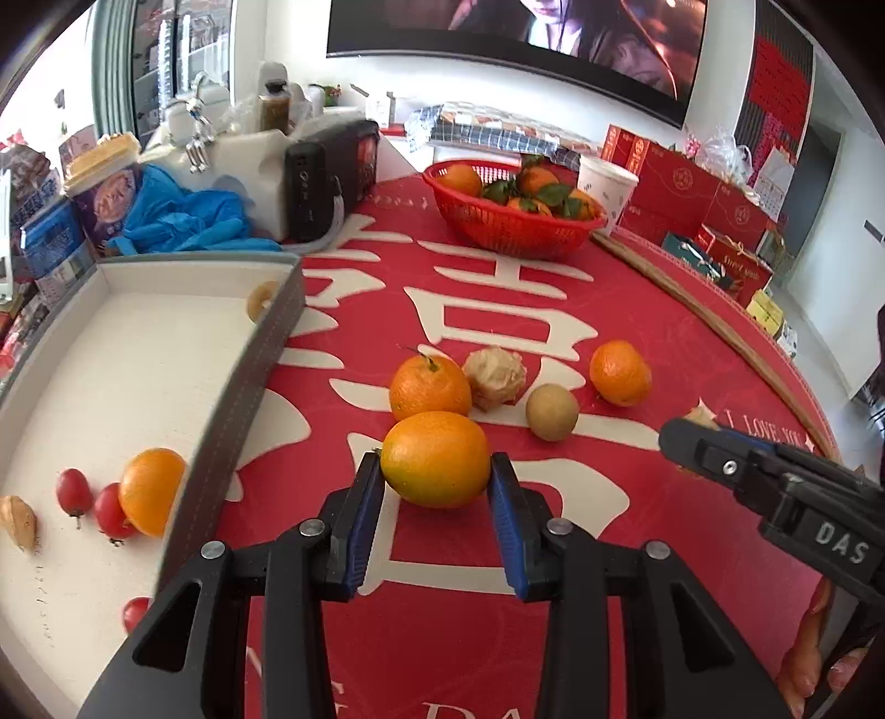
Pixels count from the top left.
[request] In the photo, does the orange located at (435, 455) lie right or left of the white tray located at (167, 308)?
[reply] right
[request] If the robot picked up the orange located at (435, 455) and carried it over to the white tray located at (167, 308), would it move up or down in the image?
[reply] up
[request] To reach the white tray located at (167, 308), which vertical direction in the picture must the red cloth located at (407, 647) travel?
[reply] up
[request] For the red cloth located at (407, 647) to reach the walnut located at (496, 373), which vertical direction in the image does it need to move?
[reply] up
